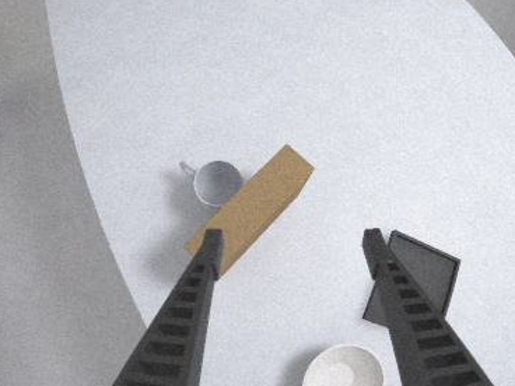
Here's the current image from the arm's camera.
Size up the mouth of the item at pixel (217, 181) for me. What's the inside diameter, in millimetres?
67
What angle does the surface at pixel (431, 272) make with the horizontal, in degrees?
0
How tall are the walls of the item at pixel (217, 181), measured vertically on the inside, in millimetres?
69
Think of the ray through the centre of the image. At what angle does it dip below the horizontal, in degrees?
73
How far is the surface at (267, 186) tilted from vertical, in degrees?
90
